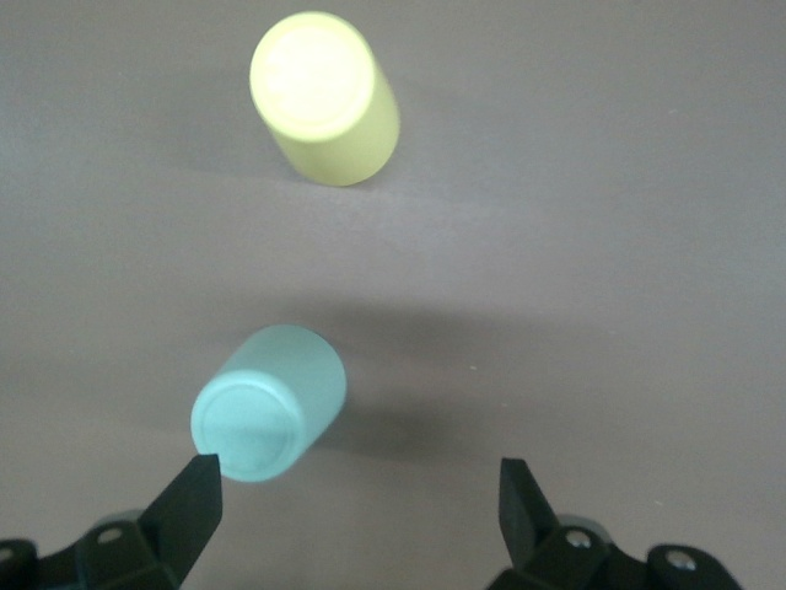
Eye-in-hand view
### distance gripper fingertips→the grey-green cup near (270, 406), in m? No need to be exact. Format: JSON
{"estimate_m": 0.08}

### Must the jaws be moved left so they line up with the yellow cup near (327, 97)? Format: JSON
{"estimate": true}

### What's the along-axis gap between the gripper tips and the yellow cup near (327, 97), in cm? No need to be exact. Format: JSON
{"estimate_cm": 7}

